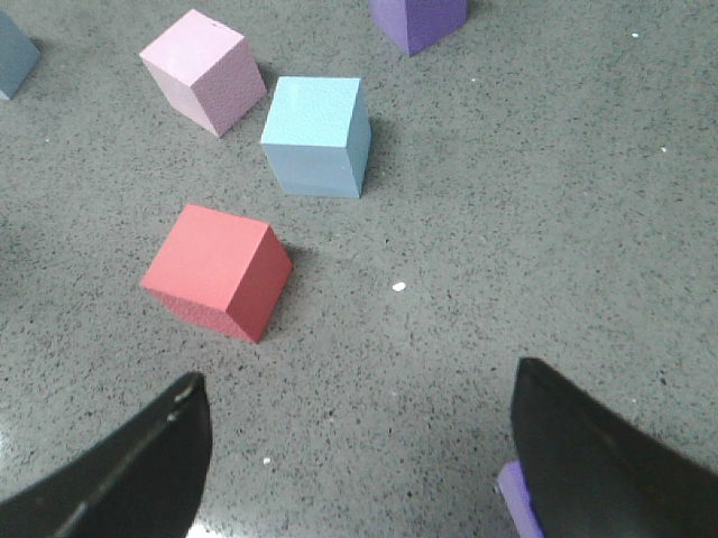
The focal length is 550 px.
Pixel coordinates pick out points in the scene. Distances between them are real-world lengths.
The vector from pixel <120, 470> to pixel <643, 450> has a length of 7.4 cm.
Between pixel <127, 391> and pixel <169, 33>, the one closer to the camera is pixel <127, 391>.
The real-world distance between pixel <637, 318> and pixel <127, 391> is approximately 33.0 cm.
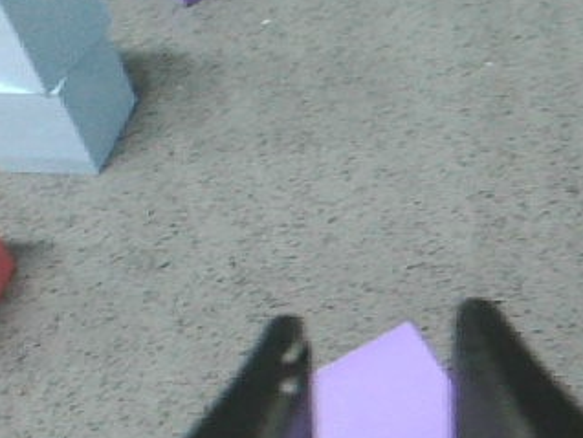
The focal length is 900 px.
The vector from pixel <186, 305> to pixel <204, 123> has a length of 12.4 cm.
Between pixel <186, 305> and pixel <204, 123>, the one closer to the camera is pixel <186, 305>.
The real-world distance between pixel <303, 24> and pixel <28, 347> is approximately 25.3 cm.
